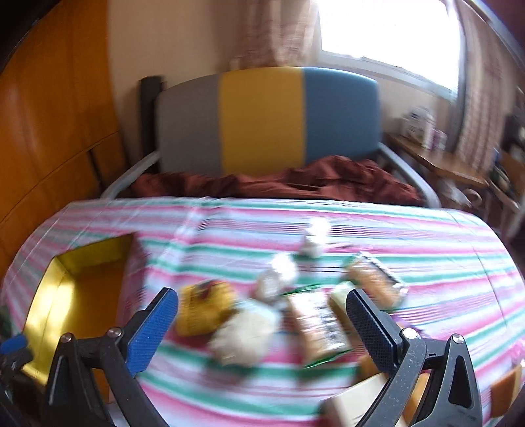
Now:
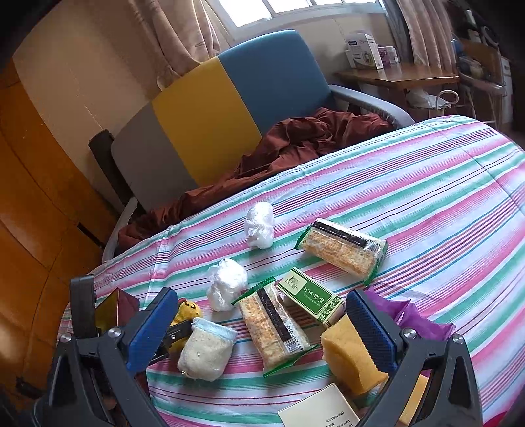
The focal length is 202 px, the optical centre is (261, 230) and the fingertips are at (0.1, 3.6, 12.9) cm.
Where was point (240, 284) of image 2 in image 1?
[287, 281]
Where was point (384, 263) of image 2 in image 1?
[403, 302]
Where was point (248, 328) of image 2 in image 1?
[296, 321]
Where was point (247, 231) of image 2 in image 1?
[304, 237]
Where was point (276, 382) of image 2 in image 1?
[309, 375]
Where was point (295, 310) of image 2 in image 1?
[340, 316]
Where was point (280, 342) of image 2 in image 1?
[328, 339]
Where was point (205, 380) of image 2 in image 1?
[244, 364]
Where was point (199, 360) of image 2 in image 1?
[253, 341]
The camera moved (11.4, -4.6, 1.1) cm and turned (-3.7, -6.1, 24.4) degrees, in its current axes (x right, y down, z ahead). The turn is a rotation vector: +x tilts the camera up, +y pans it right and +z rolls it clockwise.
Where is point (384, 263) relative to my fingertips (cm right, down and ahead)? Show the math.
Match in image 1: (403, 302)
Lens distortion: too large to triangulate
Estimated depth ≈ 19.8 cm
Right of the camera ≈ 14.0 cm
Down from the camera ≈ 3.8 cm
From the fingertips = (right, down, depth) − fingertips = (14.0, 3.8, 19.8) − (0.1, 3.6, 12.9) = (13.9, 0.2, 6.9) cm
Between the fingers? no
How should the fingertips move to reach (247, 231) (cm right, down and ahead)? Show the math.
Match in image 1: (304, 237)
Lens distortion: small
With the camera's turn undone = (304, 237) rotated by (3.7, 6.1, -24.4) degrees = (323, 201)
Shift in x = 323 − 247 = 76 px
Pixels from centre = 323 − 261 = 62 px
Depth = (focal length × move right − pixels from centre × move ahead) ÷ shift = (202 × 11.4 − 62 × 1.1) ÷ 76 = (2302.8 − 68.2) ÷ 76 = 2234.6 ÷ 76 = 29.4 cm
Right of the camera = (x − centre x) × depth ÷ focal length = (247 − 261) × 29.4 ÷ 202 = -2.0 cm
Down from the camera = (y − centre y) × depth ÷ focal length = (231 − 230) × 29.4 ÷ 202 = 0.1 cm
From the fingertips = (right, down, depth) − fingertips = (-2.0, 0.1, 29.4) − (0.1, 3.6, 12.9) = (-2.1, -3.5, 16.5) cm
Between the fingers? no
